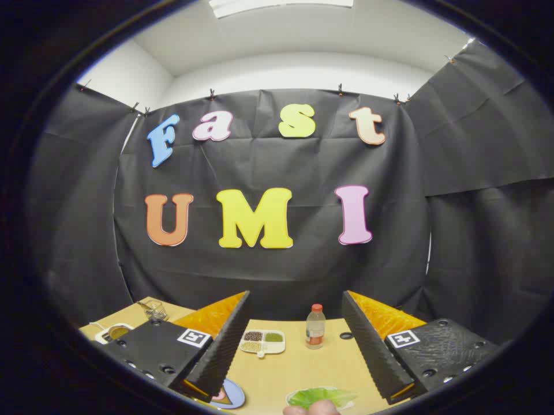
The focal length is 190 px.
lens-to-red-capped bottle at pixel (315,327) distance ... 42.5 cm
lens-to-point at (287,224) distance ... 82.7 cm
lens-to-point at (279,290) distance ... 78.2 cm
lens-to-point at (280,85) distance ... 89.0 cm
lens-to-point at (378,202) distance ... 77.0 cm
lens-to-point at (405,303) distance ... 68.3 cm
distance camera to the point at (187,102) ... 92.9 cm
